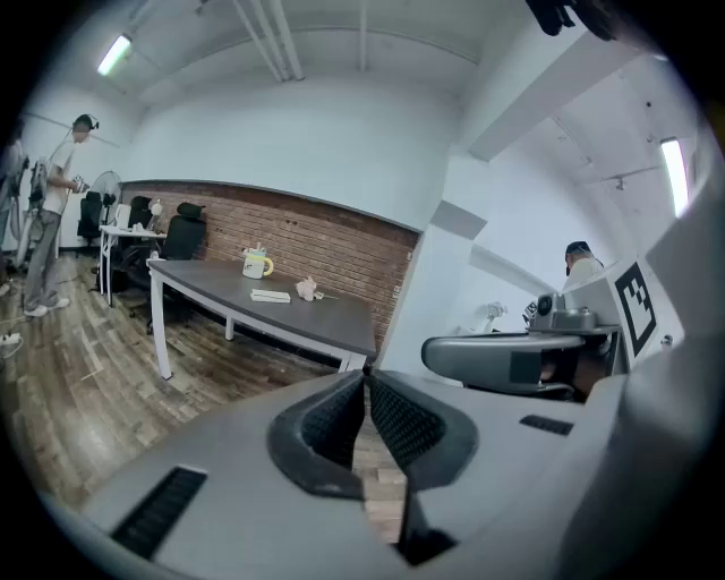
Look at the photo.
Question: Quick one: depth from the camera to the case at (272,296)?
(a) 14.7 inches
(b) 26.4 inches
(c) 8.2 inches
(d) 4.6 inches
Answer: b

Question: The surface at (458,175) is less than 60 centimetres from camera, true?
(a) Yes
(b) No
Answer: b

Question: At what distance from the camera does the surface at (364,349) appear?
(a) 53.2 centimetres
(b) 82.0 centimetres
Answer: a

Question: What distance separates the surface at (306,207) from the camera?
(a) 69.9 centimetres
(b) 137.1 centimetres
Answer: b

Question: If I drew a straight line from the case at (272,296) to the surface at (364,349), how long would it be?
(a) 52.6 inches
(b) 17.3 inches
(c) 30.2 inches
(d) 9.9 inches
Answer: b

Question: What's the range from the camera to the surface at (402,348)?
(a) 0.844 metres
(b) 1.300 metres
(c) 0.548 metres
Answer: b

